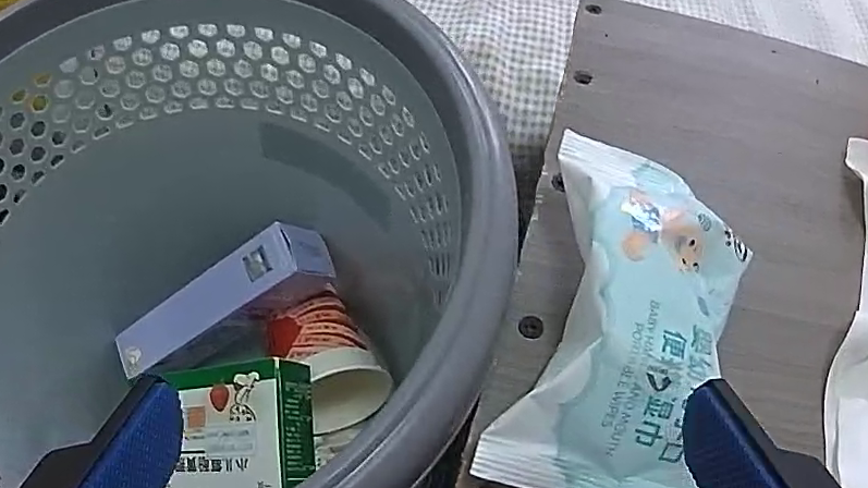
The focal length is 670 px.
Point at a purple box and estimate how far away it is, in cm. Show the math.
Position in the image: (228, 295)
Edges: (204, 272), (240, 334)
Apparent size = √((240 - 204)² + (334 - 272)²) = 72 px
Physical size ≈ 4.2 cm
Depth = focal length × physical size / apparent size = 670 × 4.2 / 72 = 39.1 cm
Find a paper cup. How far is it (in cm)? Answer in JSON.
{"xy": [342, 355], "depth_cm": 37.5}
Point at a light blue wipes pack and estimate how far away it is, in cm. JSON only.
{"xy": [625, 333], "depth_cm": 16.1}
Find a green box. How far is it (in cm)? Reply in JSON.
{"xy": [244, 431], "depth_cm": 32.6}
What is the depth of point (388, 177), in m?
0.31
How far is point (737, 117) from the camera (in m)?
0.26
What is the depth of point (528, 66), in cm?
41.0
